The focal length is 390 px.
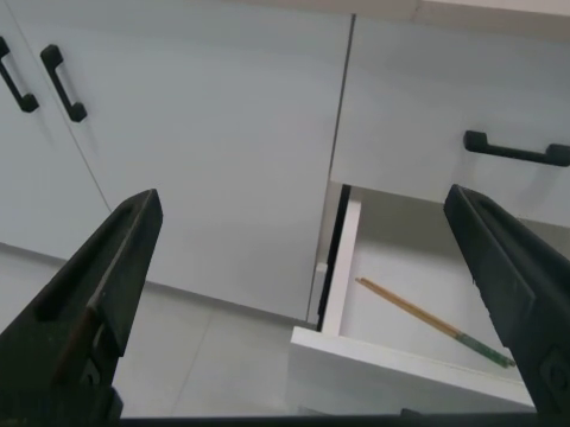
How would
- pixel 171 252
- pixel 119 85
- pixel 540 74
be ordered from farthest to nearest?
pixel 171 252, pixel 119 85, pixel 540 74

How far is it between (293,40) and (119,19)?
0.17m

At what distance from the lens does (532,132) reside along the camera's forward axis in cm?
36.1

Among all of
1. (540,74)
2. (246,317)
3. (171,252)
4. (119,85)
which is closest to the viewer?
(540,74)

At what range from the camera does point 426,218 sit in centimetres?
68.0

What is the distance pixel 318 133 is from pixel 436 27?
149 millimetres

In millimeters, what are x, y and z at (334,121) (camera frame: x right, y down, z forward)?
(49, -95, 398)

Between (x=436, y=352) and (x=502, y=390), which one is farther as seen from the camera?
(x=436, y=352)

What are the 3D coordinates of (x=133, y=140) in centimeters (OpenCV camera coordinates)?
(-19.6, -9.4, 48.7)

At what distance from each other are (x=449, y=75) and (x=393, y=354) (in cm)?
25.9

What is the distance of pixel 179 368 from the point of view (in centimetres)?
81.7

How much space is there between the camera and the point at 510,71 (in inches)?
12.77

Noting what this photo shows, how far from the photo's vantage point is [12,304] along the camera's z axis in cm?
88.6

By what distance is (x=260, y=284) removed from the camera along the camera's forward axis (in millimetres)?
678

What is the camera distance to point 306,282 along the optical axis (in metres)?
0.64

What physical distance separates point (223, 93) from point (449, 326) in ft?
1.44

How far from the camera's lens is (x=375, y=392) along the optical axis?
0.41m

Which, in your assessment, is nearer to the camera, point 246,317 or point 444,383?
point 444,383

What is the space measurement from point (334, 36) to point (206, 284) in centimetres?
52.5

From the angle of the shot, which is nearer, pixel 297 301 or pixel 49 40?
pixel 49 40

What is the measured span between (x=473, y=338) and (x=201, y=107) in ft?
1.56

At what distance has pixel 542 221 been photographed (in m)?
0.44

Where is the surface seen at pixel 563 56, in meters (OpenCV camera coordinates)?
(0.220, -0.124, 0.306)
